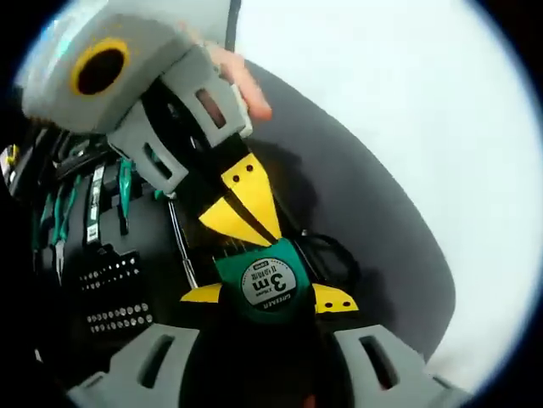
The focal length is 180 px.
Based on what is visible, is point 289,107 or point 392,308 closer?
point 392,308

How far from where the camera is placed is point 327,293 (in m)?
0.087

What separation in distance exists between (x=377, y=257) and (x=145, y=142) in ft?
0.745

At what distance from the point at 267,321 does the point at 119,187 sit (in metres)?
0.188

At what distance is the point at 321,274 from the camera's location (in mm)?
139

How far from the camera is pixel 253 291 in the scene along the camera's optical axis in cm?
10.4

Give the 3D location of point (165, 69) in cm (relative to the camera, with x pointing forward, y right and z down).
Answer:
(6.3, -5.6, -7.2)

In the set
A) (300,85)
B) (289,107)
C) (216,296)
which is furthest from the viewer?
(300,85)

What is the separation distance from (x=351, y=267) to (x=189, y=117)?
178 mm

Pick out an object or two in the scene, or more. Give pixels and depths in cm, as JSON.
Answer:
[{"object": "toolbox", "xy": [136, 255], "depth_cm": 10.9}, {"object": "tape measure", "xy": [270, 285], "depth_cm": 10.7}]

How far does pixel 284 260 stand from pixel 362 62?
37.4cm

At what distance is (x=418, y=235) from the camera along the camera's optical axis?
19.5cm

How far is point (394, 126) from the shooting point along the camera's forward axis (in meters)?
0.237

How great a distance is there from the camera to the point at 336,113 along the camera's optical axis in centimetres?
35.1

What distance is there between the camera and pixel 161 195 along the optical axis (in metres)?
0.141

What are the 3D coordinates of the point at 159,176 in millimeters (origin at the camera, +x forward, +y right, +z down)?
(91, -66, -16)

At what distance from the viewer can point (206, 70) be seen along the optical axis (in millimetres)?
73

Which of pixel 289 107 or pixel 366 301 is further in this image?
pixel 289 107
